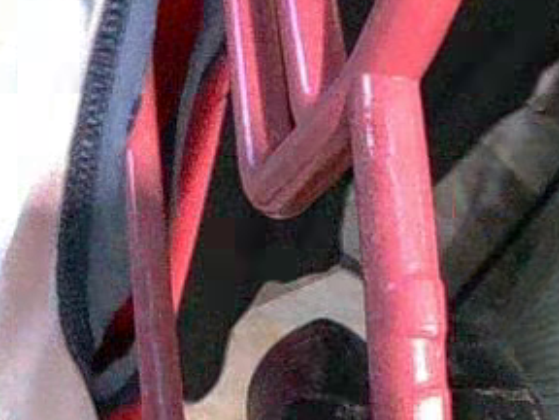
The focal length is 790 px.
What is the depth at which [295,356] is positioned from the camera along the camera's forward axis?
78mm

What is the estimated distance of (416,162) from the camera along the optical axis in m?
0.07

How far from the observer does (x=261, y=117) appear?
0.11m

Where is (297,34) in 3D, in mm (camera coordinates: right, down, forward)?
(2, -22, 104)

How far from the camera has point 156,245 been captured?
0.14 meters

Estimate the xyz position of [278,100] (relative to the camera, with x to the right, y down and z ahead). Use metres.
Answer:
(0.000, -0.015, 0.111)

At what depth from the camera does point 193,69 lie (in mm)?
157

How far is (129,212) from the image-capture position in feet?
0.48

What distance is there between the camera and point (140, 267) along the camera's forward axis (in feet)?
0.47

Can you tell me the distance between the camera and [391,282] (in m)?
0.07

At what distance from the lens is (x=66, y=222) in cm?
15.9

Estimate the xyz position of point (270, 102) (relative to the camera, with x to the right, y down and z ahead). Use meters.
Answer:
(-0.001, -0.015, 0.111)
